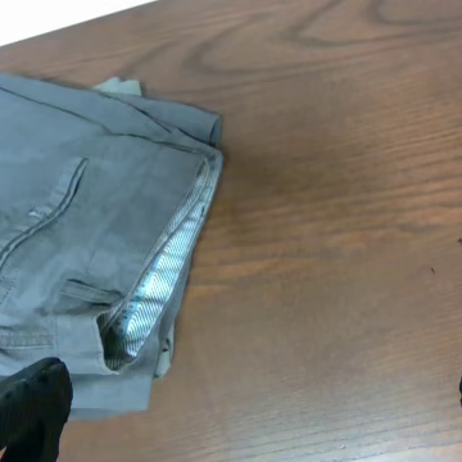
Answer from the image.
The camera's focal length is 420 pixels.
Question: What side-to-side motion aligns the claw with the clothes near column 46, row 244? (in centimeters) Use a full sentence.
Answer: The horizontal offset in the image from the tool tip to the clothes near column 46, row 244 is 17 centimetres left.

Question: How far ahead of your fingertips is the clothes near column 46, row 244, counting only the way the gripper faces? (in centimeters) Use a full sentence.
Answer: Along the tool axis, the clothes near column 46, row 244 sit beyond the tool tip by 21 centimetres.

